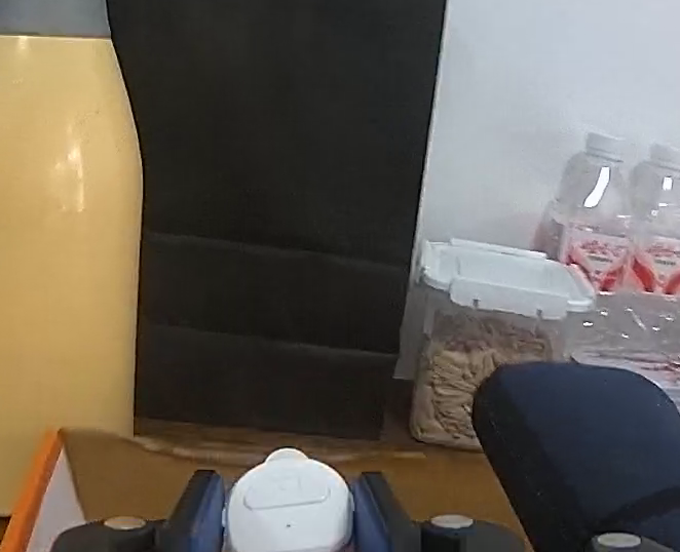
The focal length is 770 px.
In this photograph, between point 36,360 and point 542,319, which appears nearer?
point 36,360

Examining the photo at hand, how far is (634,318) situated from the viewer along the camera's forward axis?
0.60 meters

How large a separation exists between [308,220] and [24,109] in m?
0.21

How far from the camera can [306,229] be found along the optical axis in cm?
49.8

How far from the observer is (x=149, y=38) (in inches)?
18.36

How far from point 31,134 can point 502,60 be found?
388 mm

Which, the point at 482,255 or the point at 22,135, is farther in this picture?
the point at 482,255

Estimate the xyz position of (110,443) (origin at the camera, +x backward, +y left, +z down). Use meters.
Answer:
(-0.343, 0.107, 0.079)

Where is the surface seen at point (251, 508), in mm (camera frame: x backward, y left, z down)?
(-124, 15, 39)

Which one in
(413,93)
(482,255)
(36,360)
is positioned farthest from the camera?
(482,255)

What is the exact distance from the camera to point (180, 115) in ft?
1.57

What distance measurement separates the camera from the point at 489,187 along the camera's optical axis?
0.62 meters

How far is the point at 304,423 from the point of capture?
53.0 centimetres

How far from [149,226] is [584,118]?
361 millimetres

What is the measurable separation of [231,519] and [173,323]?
39.8cm

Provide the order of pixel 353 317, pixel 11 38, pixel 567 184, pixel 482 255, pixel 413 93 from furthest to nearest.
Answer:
pixel 567 184
pixel 482 255
pixel 353 317
pixel 413 93
pixel 11 38

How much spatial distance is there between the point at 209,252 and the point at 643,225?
13.93 inches

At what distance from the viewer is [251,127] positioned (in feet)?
1.58

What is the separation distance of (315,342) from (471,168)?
20.3cm

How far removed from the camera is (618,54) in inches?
23.33

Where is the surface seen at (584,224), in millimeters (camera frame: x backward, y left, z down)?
(-597, -198, -43)

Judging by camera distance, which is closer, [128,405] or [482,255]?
[128,405]

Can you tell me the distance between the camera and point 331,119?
479 mm
